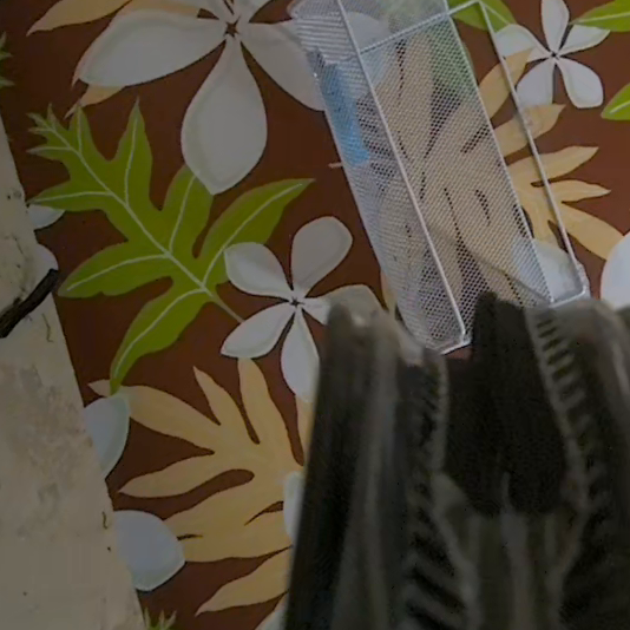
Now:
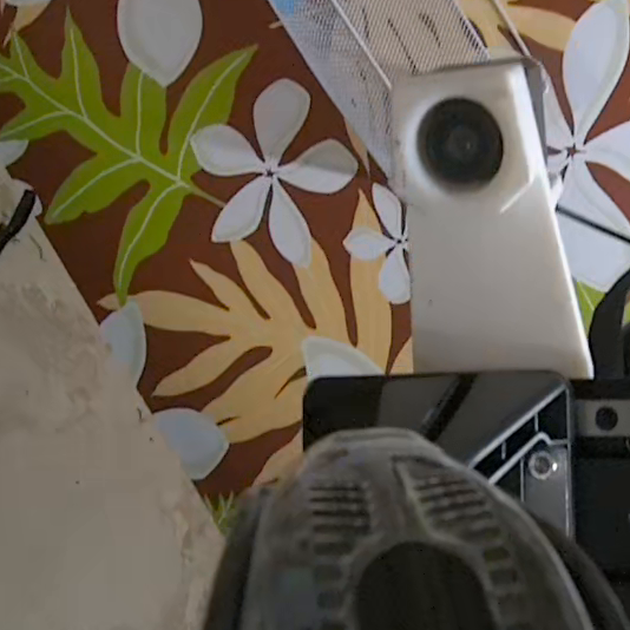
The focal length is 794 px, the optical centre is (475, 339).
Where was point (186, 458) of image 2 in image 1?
[137, 568]
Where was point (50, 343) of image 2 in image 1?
[33, 433]
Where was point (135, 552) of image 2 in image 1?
out of view
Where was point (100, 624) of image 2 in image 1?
out of view
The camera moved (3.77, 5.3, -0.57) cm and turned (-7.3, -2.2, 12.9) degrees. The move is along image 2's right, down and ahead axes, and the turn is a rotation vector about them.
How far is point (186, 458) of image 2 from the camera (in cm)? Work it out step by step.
In image 1: (137, 568)
Lens distortion: small, but non-square pixels can throw off triangulation
Depth ~ 74.9 cm
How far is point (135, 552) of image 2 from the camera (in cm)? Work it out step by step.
In image 1: out of view, so can't triangulate
Depth ~ 55.9 cm
